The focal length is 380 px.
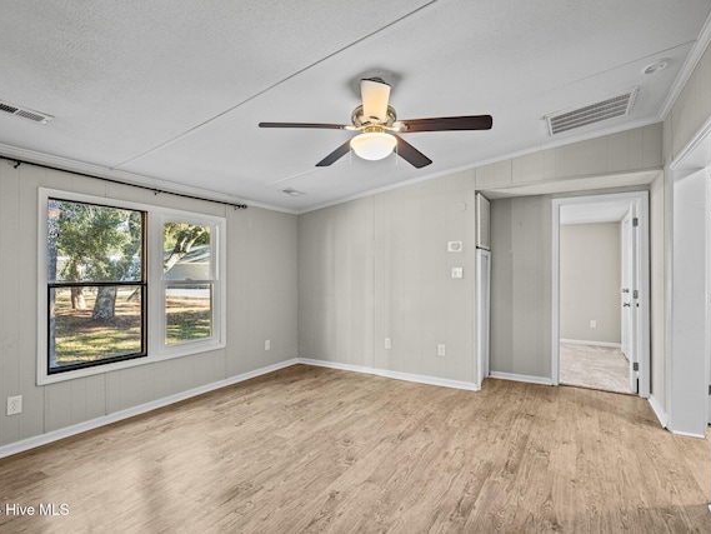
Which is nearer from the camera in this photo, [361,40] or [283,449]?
[361,40]

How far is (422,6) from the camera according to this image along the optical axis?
1.77 metres

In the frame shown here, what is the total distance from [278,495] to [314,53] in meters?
2.59

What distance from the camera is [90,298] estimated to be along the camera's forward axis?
3519mm

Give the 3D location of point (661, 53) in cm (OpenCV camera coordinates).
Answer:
(192, -134, 238)

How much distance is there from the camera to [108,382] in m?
3.56

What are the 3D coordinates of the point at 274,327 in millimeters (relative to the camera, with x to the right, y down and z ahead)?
(-1169, 863, 5471)

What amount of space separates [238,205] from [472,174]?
2.93 m

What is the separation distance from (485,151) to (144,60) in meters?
3.24

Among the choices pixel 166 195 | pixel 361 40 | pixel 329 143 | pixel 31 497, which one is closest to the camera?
pixel 361 40

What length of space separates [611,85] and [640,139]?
111 centimetres

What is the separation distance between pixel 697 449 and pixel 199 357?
4.68 meters

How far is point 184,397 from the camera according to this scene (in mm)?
4196

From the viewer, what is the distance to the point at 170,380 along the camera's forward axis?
4.10 meters

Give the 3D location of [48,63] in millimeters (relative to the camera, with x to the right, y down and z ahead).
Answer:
(-1573, -1042, 1945)

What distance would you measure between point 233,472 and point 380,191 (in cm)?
370

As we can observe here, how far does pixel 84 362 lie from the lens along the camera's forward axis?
11.3ft

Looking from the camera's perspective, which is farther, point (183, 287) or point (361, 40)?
point (183, 287)

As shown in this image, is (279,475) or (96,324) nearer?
(279,475)

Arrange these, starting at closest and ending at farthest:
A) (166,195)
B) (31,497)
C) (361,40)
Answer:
(361,40), (31,497), (166,195)

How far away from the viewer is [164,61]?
2012mm

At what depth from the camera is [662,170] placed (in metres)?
3.47

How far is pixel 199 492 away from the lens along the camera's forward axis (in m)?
2.39
